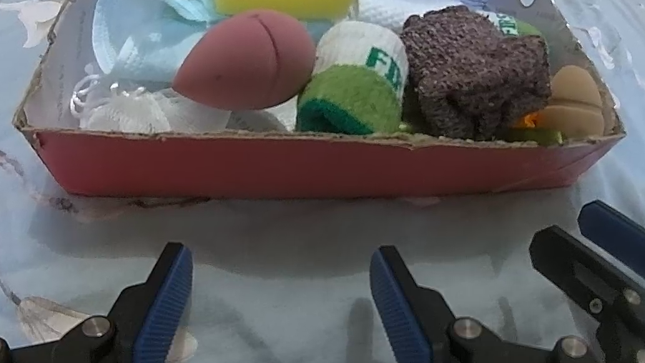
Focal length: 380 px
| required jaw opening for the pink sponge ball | 4.9cm. |
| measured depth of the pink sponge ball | 13.1cm. |
